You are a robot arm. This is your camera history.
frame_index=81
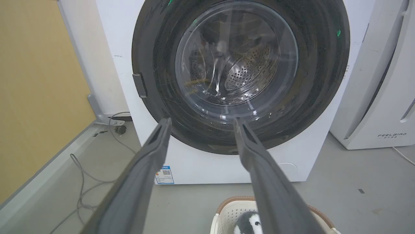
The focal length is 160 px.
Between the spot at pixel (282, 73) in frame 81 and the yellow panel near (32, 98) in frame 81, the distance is 39.5 in.
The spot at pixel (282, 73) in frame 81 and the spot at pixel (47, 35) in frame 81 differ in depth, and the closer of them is the spot at pixel (282, 73) in frame 81.
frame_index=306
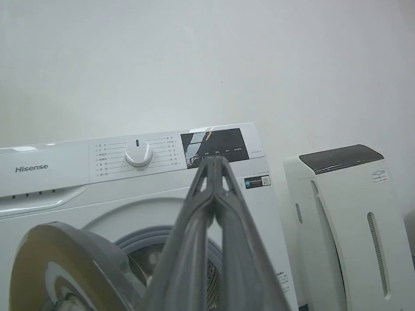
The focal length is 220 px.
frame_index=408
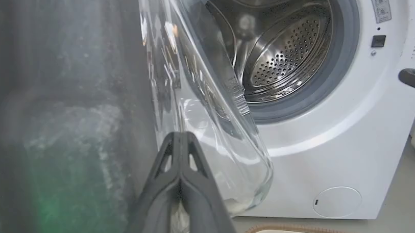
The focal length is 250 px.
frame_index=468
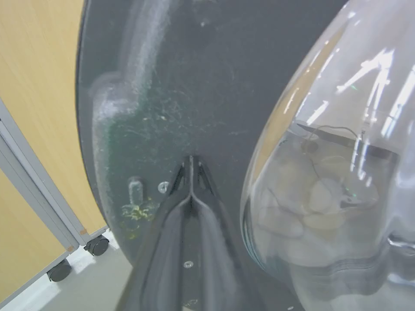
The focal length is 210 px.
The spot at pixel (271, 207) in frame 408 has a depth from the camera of 26.2 in.
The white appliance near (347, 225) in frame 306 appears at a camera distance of 27.9 in.
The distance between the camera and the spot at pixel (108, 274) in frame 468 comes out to 25.2 in.
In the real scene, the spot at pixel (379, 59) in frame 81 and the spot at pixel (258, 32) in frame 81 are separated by 22.1 in, point to point.
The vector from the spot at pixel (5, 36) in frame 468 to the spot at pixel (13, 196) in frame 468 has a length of 13.4 in.
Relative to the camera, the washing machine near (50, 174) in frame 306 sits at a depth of 16.7 in.
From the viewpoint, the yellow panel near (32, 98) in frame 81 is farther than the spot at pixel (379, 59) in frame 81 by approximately 4.4 in.
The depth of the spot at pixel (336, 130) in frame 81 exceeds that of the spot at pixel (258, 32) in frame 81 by 17.6 in.
